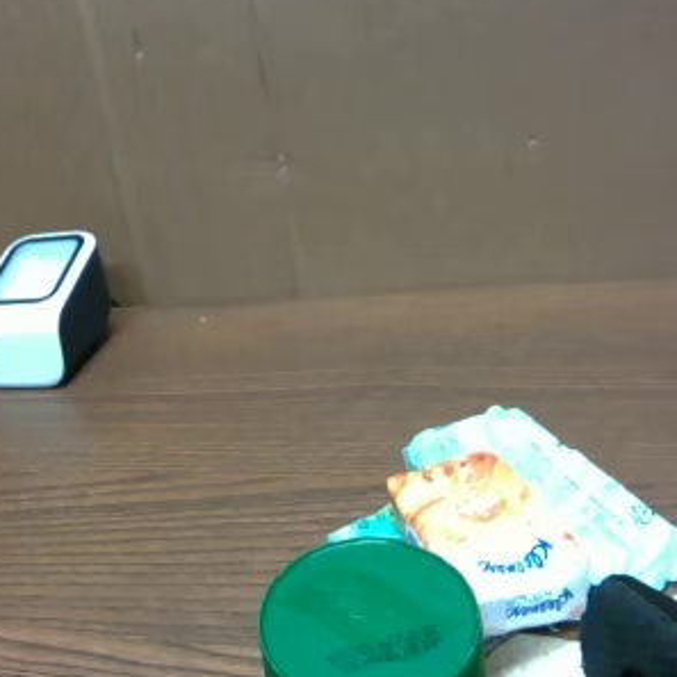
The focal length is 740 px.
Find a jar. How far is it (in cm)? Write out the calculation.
Location: (368, 612)
Endpoints: (260, 645), (482, 645)
Size in the image = 482 - 260 = 222 px
Physical size ≈ 6.1 cm
Depth = focal length * physical size / size in the image = 740 * 6.1 / 222 = 20.3 cm
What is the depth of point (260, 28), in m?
0.56
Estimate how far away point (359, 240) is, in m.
0.62
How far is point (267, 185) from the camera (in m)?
0.62
